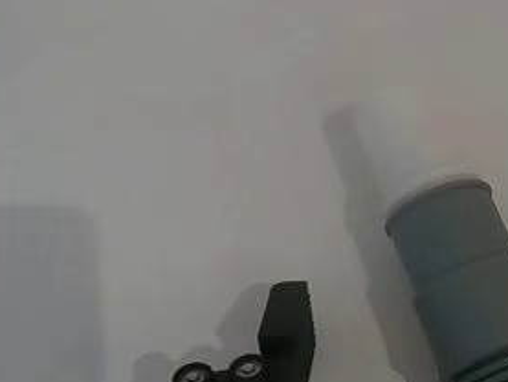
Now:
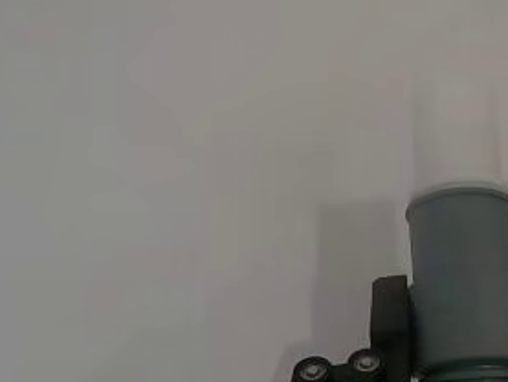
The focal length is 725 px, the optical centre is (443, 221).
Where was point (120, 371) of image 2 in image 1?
[166, 35]
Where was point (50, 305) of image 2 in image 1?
out of view
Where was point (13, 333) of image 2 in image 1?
out of view
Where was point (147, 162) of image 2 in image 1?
out of view
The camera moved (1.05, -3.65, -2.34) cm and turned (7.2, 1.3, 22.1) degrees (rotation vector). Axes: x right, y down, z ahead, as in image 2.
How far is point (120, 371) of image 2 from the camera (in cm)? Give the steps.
Match in image 1: (166, 35)
Lens distortion: small
Without the rotation = (166, 35) rotated by (-7.2, -1.3, -22.1) degrees = (119, 245)
Parallax in y = 245 − 371 = -126 px
Pixels from centre = 245 − 221 = 24 px
Depth = (focal length × move down − pixels from centre × move ahead) ÷ parallax = (725 × (-3.65) − 24 × (-2.34)) ÷ (-126) = (-2646.25 − (-56.16)) ÷ (-126) = -2590.09 ÷ (-126) = 20.6 cm
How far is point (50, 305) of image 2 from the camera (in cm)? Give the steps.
Match in image 1: out of view, so can't triangulate
Depth ≈ 21.2 cm
